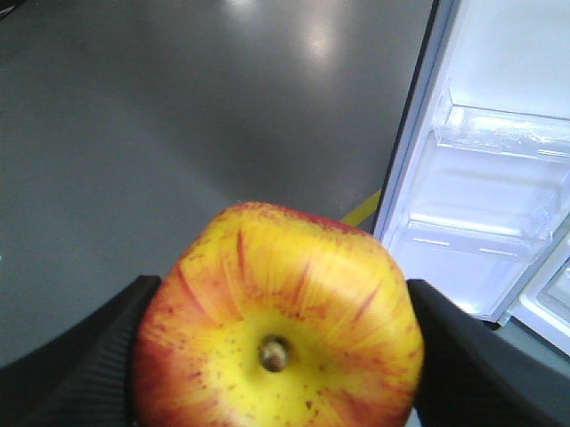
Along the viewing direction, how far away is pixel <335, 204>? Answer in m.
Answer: 1.570 m
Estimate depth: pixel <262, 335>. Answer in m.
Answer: 0.098 m
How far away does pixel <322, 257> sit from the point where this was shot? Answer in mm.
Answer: 100 mm
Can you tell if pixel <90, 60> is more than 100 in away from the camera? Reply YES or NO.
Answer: NO
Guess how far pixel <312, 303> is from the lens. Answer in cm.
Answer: 9.6 cm
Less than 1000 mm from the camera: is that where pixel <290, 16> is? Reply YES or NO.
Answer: NO
